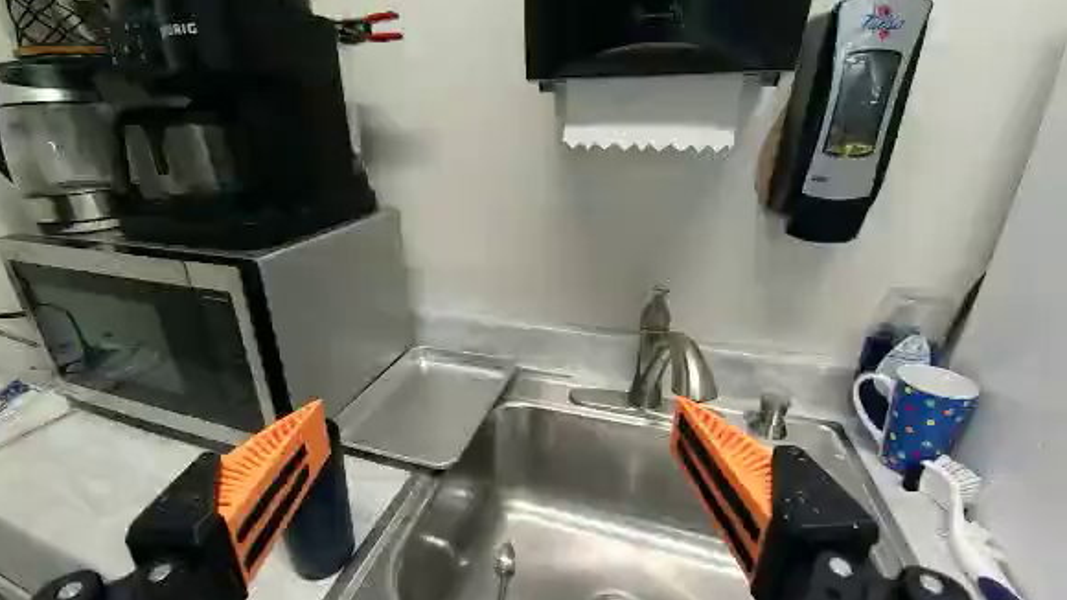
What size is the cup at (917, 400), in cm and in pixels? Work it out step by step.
True span: about 12.5 cm
Edges: (904, 365), (937, 454)
Apparent span = sqrt((937 - 904)^2 + (454 - 365)^2) = 95 px
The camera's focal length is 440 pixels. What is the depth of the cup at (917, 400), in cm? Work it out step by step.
Distance from the camera = focal length * true span / apparent span = 440 * 12.5 / 95 = 57.9 cm
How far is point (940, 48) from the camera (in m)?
0.55
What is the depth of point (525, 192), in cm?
81.1
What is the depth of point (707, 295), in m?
0.78
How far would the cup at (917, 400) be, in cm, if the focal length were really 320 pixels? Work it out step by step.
Distance from the camera = focal length * true span / apparent span = 320 * 12.5 / 95 = 42.1 cm
